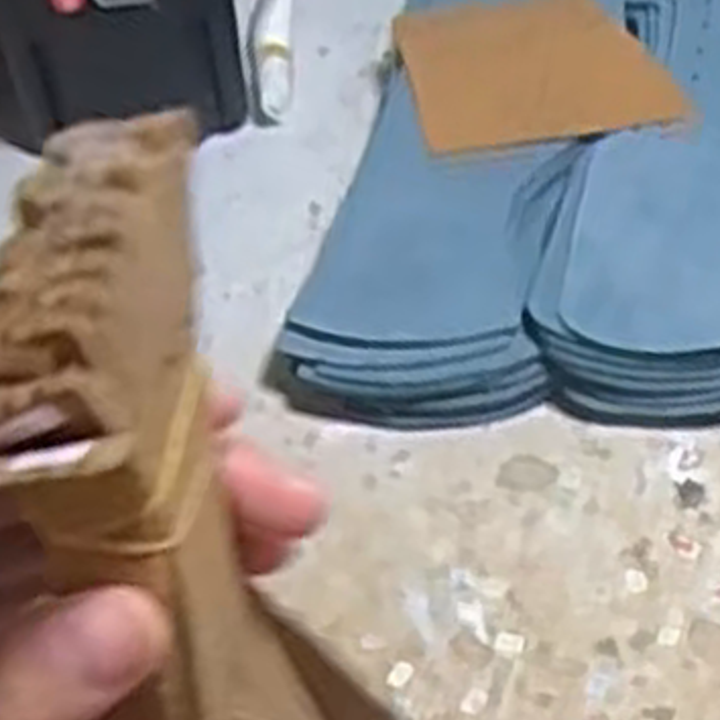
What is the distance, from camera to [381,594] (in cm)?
44.8

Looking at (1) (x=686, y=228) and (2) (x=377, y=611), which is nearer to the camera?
(2) (x=377, y=611)

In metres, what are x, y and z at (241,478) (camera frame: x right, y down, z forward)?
(-0.018, 0.018, 0.253)

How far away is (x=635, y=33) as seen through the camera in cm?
55.8

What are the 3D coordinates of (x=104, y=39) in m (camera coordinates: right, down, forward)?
(-0.079, -0.100, 0.523)

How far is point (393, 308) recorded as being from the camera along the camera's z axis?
0.478 metres

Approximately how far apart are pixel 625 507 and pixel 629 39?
170 millimetres

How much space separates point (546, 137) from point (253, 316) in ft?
0.360

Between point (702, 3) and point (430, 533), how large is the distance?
0.225 metres

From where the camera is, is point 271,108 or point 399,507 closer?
point 399,507

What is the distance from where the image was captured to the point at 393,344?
1.555 ft

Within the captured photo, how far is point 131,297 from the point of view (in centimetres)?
21.0

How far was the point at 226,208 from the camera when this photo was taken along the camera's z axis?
54.8cm

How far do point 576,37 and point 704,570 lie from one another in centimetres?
19.7

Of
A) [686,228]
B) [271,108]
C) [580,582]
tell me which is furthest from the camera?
[271,108]

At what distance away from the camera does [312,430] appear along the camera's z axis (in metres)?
0.490

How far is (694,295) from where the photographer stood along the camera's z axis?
47.0 cm

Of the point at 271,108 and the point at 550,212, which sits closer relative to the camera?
the point at 550,212

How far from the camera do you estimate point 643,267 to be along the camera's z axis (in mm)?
481

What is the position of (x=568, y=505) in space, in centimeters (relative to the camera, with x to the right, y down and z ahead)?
(6.0, 4.2, 46.1)

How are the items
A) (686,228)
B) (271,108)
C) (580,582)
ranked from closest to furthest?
(580,582) → (686,228) → (271,108)

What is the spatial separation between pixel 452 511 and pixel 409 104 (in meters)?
0.151

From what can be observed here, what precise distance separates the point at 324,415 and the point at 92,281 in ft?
0.958
